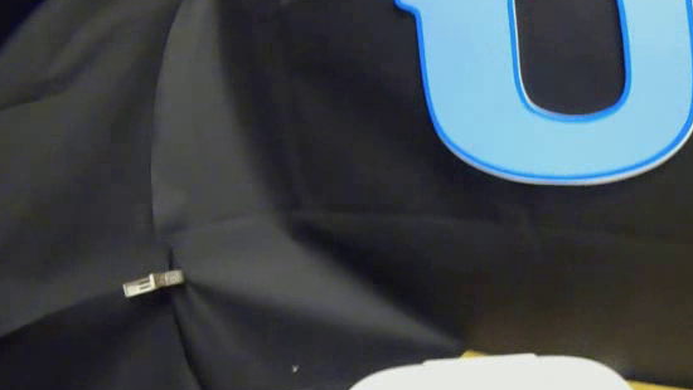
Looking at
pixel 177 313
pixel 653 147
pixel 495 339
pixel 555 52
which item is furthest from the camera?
pixel 177 313

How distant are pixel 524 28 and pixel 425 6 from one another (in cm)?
12.2

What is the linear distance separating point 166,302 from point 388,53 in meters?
0.565

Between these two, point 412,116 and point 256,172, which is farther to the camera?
point 256,172

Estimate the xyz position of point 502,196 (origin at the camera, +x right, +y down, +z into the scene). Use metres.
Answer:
(0.173, -0.001, 0.434)

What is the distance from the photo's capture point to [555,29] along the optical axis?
34.0 cm

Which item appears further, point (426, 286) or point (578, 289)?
point (426, 286)

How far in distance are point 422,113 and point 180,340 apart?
584 millimetres

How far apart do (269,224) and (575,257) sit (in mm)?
498

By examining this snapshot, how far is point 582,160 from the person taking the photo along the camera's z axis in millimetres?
348

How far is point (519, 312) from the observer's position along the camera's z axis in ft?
1.573

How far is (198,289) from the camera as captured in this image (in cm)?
68.4

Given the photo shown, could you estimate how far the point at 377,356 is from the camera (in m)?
0.675

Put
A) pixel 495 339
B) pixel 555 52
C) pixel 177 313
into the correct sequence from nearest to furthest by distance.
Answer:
pixel 555 52 → pixel 495 339 → pixel 177 313

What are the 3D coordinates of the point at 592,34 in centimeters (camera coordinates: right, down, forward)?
(20.6, -19.5, 31.6)

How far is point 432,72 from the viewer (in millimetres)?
442

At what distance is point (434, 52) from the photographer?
0.433 metres

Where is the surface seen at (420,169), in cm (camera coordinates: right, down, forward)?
(8.9, -3.6, 49.5)

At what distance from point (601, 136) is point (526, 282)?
0.770ft

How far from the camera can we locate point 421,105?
466mm

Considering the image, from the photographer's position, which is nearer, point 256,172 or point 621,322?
point 621,322

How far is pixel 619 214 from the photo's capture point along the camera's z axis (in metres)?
0.346

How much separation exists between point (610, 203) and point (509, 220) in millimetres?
122
